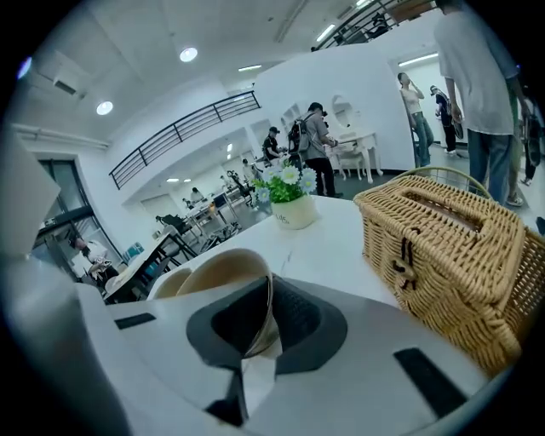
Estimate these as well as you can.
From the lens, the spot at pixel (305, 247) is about 25.7 centimetres away.
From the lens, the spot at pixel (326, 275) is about 18.0 centimetres away.
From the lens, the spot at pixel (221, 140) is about 376.1 centimetres away.
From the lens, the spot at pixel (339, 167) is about 239.2 centimetres away.
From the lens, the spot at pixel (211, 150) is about 380.4 centimetres away.
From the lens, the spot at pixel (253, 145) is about 394.6 centimetres away.
